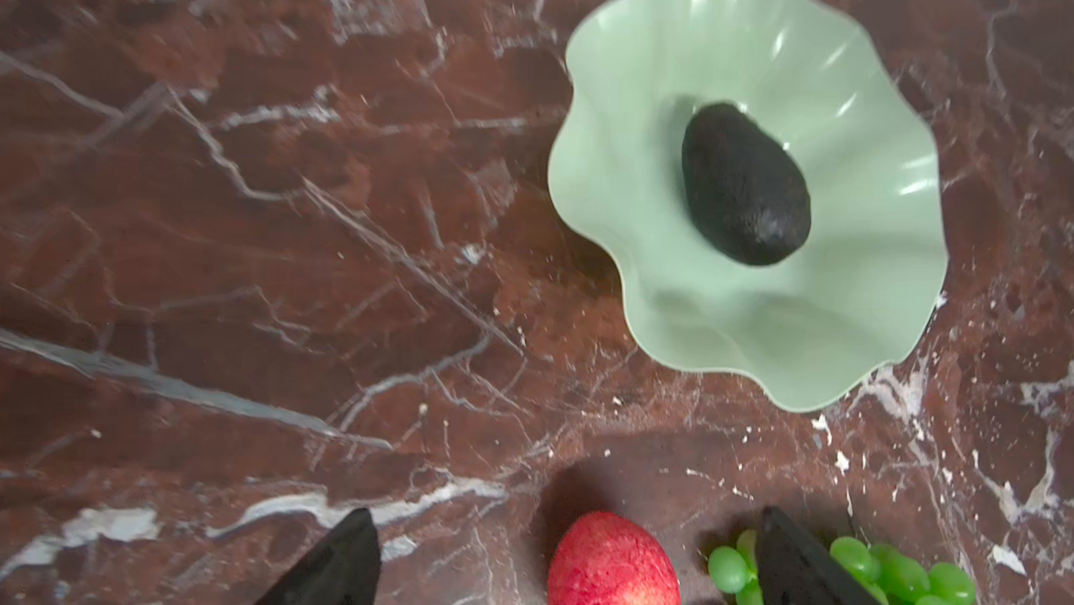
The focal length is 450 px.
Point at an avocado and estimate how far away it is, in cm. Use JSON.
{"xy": [744, 182], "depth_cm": 24.0}
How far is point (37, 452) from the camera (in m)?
0.18
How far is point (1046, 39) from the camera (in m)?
0.43
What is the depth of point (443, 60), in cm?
27.0
